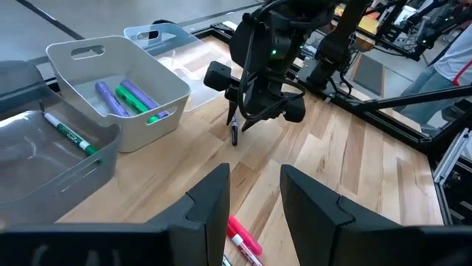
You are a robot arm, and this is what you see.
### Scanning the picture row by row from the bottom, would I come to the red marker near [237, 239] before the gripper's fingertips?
yes

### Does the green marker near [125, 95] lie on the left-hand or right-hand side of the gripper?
left

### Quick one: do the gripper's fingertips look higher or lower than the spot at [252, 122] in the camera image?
lower

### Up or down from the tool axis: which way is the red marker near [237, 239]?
down

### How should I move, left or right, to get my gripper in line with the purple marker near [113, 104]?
left

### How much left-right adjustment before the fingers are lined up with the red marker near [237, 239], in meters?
left: 0.01

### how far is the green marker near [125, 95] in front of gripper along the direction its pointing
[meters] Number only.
0.32

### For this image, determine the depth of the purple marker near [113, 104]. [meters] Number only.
0.40

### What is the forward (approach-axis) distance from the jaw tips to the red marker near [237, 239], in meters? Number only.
0.15

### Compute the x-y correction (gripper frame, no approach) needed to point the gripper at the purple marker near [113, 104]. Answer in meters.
left: 0.22, down: 0.03

